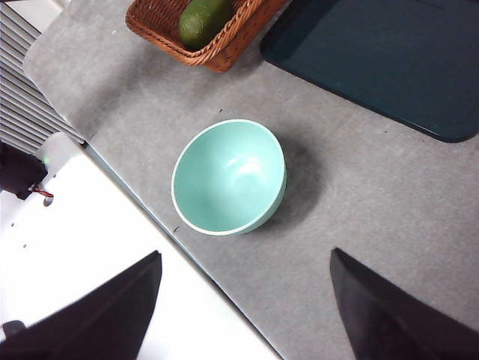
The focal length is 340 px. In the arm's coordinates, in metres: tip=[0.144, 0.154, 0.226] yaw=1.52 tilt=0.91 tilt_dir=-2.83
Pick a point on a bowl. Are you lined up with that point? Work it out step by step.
Bowl: at (230, 178)
Where the gripper would land if it went straight down: (342, 310)
Gap right in the image ≈ -0.106 m
Gap up in the image ≈ 0.142 m
Image right, in the arm's axes = (cos(yaw), sin(yaw)) = (cos(1.52), sin(1.52)) = (0.051, 0.999)
Image up, in the arm's axes = (-sin(yaw), cos(yaw)) = (-0.999, 0.051)
Move = gap right × image right + gap up × image up = -0.106 × (0.051, 0.999) + 0.142 × (-0.999, 0.051) = (-0.147, -0.099) m
Goal = tip + move = (0.144, 0.154) + (-0.147, -0.099) = (-0.003, 0.055) m
Distance to move = √((-0.147)² + (-0.099)²) = 0.177 m
Lined up (within 0.02 m)? 0.177 ≥ 0.02, so no
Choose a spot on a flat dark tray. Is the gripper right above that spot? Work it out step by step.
Flat dark tray: at (382, 61)
Where the gripper would land if it went straight down: (342, 310)
Gap right in the image ≈ 0.072 m
Gap up in the image ≈ 0.245 m
Image right, in the arm's axes = (cos(yaw), sin(yaw)) = (cos(1.52), sin(1.52)) = (0.051, 0.999)
Image up, in the arm's axes = (-sin(yaw), cos(yaw)) = (-0.999, 0.051)
Move = gap right × image right + gap up × image up = 0.072 × (0.051, 0.999) + 0.245 × (-0.999, 0.051) = (-0.241, 0.084) m
Goal = tip + move = (0.144, 0.154) + (-0.241, 0.084) = (-0.097, 0.238) m
Distance to move = √((-0.241)² + 0.084²) = 0.255 m
Lined up (within 0.02 m)? 0.255 ≥ 0.02, so no
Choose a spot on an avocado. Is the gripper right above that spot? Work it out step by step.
Avocado: at (200, 21)
Where the gripper would land if it went straight down: (342, 310)
Gap right in the image ≈ -0.119 m
Gap up in the image ≈ 0.327 m
Image right, in the arm's axes = (cos(yaw), sin(yaw)) = (cos(1.52), sin(1.52)) = (0.051, 0.999)
Image up, in the arm's axes = (-sin(yaw), cos(yaw)) = (-0.999, 0.051)
Move = gap right × image right + gap up × image up = -0.119 × (0.051, 0.999) + 0.327 × (-0.999, 0.051) = (-0.333, -0.102) m
Goal = tip + move = (0.144, 0.154) + (-0.333, -0.102) = (-0.189, 0.052) m
Distance to move = √((-0.333)² + (-0.102)²) = 0.348 m
Lined up (within 0.02 m)? 0.348 ≥ 0.02, so no
